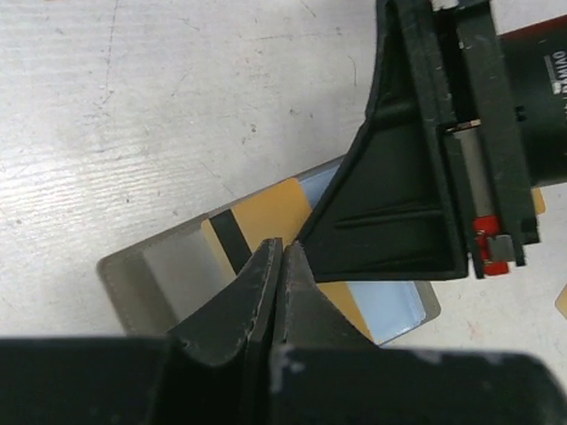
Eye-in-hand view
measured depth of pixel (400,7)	6.0 inches
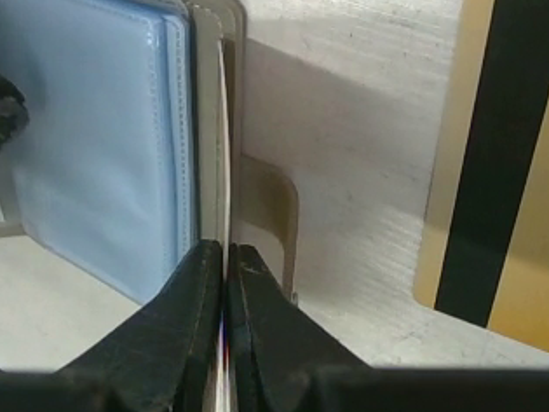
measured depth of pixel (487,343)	6.6 inches
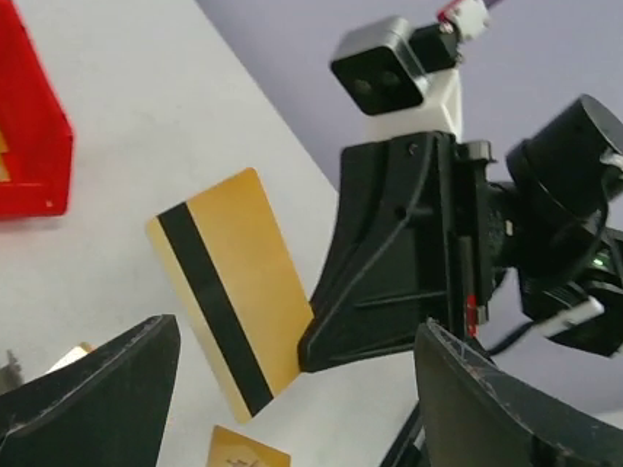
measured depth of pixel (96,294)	18.8 inches
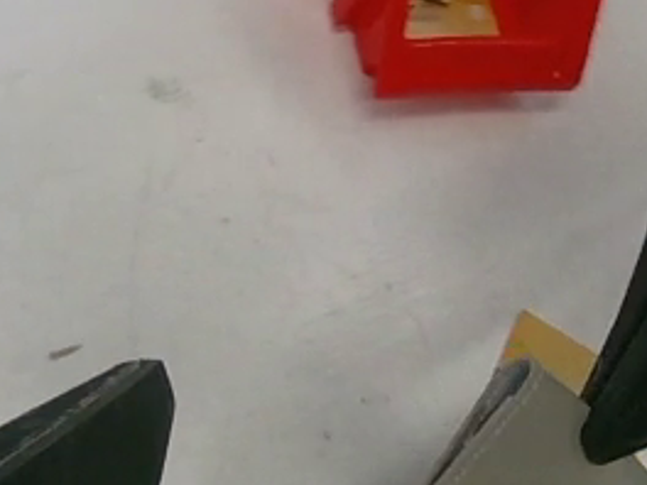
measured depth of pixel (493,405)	11.4 inches
